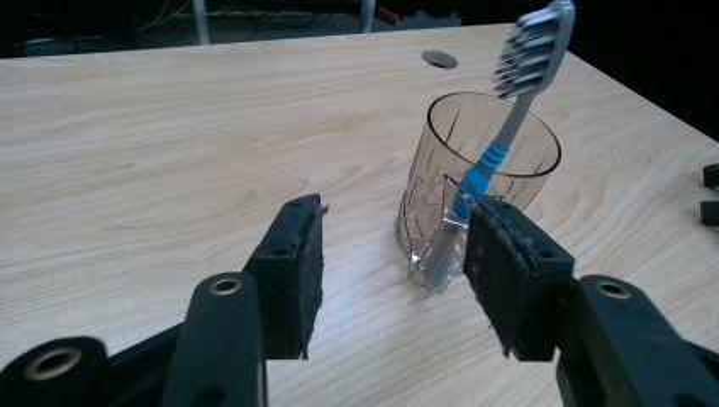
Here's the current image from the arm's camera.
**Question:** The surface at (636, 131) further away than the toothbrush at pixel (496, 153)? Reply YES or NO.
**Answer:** YES

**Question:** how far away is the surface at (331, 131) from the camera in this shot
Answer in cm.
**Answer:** 34.8cm

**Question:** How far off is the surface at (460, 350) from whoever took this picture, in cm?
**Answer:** 22.4cm

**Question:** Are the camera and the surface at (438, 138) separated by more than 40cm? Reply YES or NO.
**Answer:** NO

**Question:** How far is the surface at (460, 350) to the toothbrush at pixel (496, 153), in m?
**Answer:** 0.134m

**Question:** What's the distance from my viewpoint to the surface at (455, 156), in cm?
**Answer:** 18.9cm

